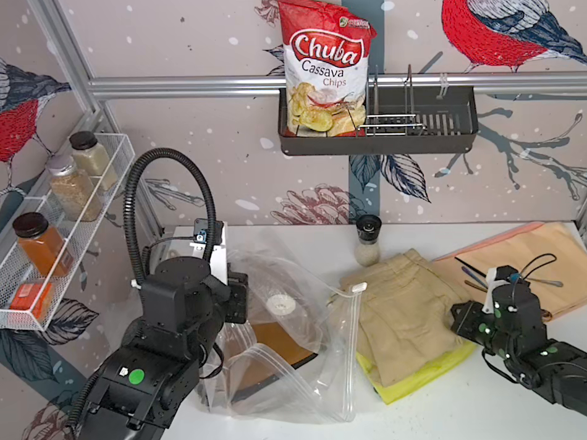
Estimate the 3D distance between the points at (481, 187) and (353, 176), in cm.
35.0
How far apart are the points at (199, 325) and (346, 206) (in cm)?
80.0
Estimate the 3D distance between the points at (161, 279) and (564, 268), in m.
1.00
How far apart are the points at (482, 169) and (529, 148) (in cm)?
12.3
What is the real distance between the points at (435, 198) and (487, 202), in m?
0.14
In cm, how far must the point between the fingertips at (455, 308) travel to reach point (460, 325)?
11.4
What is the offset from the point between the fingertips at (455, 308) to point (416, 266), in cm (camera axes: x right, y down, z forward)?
-6.2, -8.2, 9.3
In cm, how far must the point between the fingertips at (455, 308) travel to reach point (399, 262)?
18.3
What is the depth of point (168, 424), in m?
0.47
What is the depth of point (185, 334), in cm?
47.2
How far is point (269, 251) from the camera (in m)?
1.18
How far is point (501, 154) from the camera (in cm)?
114.6
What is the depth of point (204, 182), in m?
0.51
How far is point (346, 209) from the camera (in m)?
1.25
